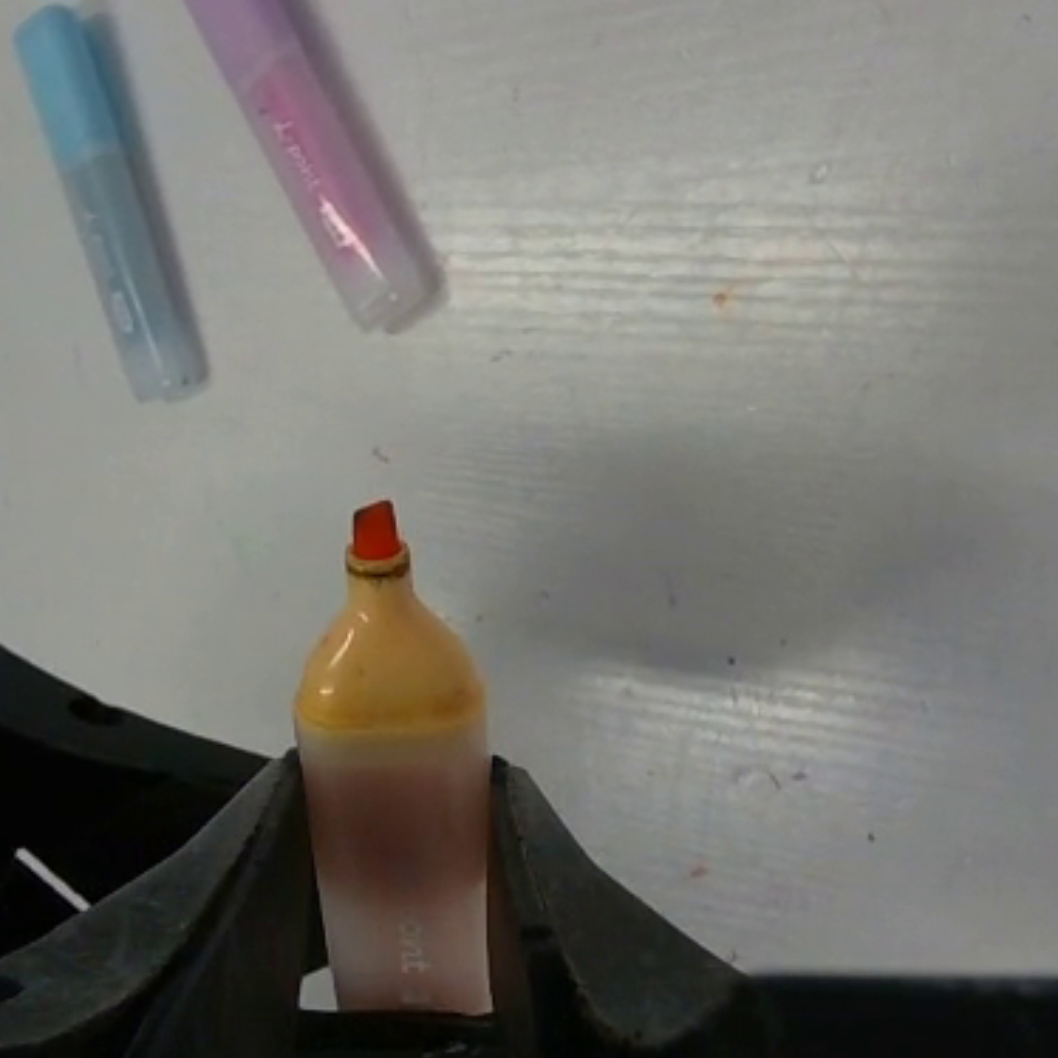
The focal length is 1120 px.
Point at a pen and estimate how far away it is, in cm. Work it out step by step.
Pixel: (380, 272)
Endpoints: (269, 163), (344, 123)
Span in the image = sqrt((344 - 269)**2 + (163 - 123)**2) = 85 px
Real span ~ 2.3 cm
Distance = focal length * real span / span in the image = 1120 * 2.3 / 85 = 30.3 cm
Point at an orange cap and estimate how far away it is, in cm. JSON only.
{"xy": [374, 521], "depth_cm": 12.7}
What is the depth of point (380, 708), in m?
0.131
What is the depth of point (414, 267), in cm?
30.1
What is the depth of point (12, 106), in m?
0.365
